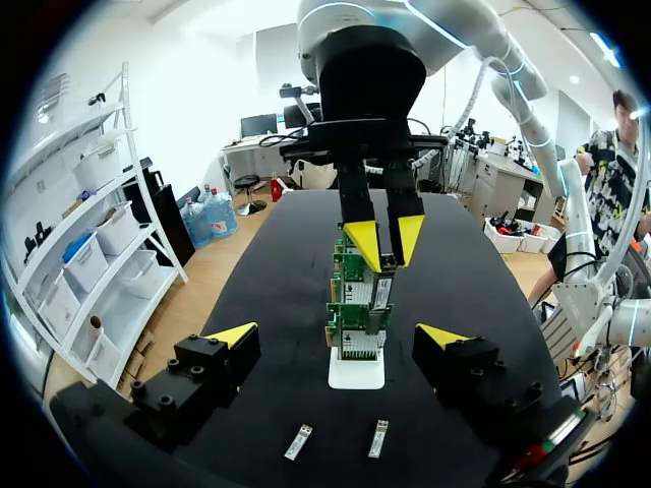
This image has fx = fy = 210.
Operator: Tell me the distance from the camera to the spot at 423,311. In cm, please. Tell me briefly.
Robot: 35.7 centimeters from the camera.
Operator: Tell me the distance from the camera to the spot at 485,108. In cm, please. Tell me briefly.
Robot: 200.8 centimeters from the camera.
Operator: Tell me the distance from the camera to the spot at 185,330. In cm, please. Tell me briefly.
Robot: 107.8 centimeters from the camera.
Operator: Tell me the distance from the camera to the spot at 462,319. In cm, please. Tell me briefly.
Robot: 33.1 centimeters from the camera.
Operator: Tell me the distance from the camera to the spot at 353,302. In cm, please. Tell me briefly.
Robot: 29.4 centimeters from the camera.
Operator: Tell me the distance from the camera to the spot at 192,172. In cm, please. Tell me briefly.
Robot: 191.8 centimeters from the camera.
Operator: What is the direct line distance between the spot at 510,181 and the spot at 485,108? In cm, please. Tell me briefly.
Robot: It comes to 162.3 centimeters.
